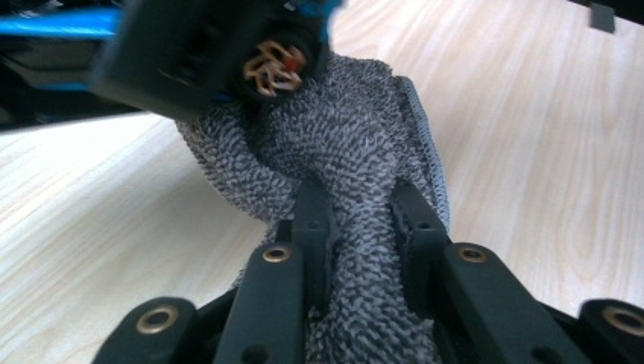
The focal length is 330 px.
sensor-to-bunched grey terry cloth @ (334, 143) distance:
0.097 metres.
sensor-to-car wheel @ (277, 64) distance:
0.087 metres.
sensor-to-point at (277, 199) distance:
0.097 metres.
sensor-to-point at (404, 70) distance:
0.239 metres.
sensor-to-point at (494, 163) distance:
0.198 metres.
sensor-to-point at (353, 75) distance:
0.115 metres.
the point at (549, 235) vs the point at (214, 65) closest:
The point at (214, 65).
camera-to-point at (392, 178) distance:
0.098 metres.
